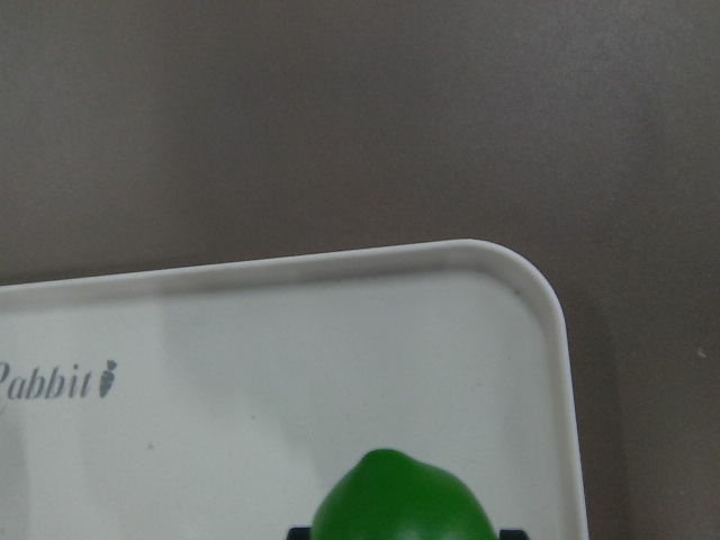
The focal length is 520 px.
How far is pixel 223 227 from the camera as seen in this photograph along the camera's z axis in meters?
0.230

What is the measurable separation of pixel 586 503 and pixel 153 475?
174 mm

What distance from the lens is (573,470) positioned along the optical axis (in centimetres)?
17.9

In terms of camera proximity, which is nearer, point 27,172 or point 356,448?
point 356,448

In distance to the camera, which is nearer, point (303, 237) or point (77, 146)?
point (303, 237)

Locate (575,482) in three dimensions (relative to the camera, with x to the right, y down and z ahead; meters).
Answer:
(0.073, 0.073, 0.178)

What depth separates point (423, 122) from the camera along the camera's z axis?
0.212 m

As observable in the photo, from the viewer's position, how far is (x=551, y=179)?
0.198 metres

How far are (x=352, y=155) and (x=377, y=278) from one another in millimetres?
53

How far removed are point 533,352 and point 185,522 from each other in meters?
0.159

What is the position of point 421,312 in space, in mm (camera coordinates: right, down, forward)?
(23, 17, 202)

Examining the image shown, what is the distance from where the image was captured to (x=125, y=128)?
0.247 metres

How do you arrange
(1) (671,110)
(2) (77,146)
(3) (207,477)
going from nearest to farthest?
(1) (671,110)
(3) (207,477)
(2) (77,146)

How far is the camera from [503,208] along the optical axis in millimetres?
201

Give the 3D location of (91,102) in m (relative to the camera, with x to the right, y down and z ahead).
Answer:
(-0.131, -0.081, 0.253)

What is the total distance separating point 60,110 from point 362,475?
230 millimetres

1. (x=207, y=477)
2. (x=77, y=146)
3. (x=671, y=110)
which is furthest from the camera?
(x=77, y=146)

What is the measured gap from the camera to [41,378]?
243mm

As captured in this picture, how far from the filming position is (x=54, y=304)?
245mm

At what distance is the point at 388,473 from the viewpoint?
14.9 centimetres

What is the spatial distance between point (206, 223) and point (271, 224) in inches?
1.23
